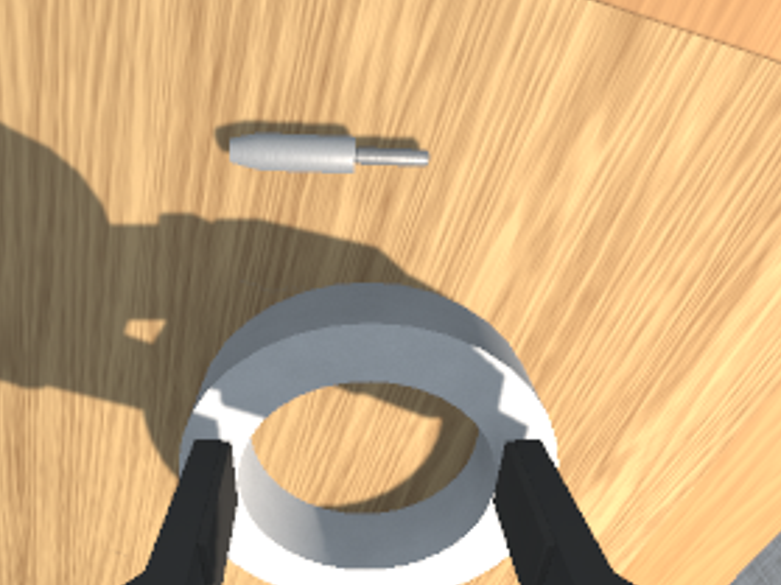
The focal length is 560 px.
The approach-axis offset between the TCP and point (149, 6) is 1.2 inches.
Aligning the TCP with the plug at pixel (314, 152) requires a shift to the left.
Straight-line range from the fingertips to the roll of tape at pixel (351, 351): 1.4 inches.
